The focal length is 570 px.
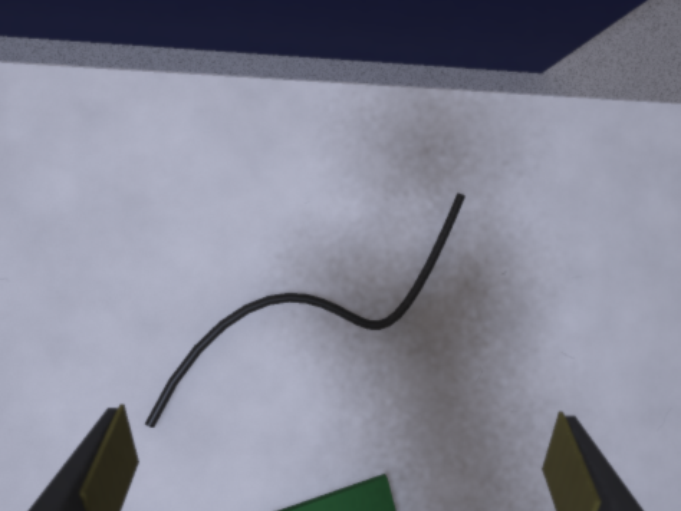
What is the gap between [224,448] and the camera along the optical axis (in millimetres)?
373

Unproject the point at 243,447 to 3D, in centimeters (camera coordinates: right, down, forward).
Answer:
(-6.3, 12.5, 37.5)

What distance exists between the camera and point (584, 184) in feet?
1.41

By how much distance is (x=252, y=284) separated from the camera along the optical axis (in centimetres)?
38.1

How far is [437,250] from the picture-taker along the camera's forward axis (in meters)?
0.40

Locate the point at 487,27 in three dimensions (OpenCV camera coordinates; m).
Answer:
(0.283, -0.438, 1.071)

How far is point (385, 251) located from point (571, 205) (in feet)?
0.49

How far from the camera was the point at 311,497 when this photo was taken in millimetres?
381

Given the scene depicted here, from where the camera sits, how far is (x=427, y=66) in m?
1.26

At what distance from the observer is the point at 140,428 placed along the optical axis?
1.194ft

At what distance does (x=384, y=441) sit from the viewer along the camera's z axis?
1.286 ft

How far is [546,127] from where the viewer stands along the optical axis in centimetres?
42.7

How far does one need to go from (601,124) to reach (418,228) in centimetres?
17.2

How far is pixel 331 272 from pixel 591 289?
19.9 cm

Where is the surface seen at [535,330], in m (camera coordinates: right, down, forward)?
(0.142, 0.055, 0.417)

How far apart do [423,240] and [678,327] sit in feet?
0.71
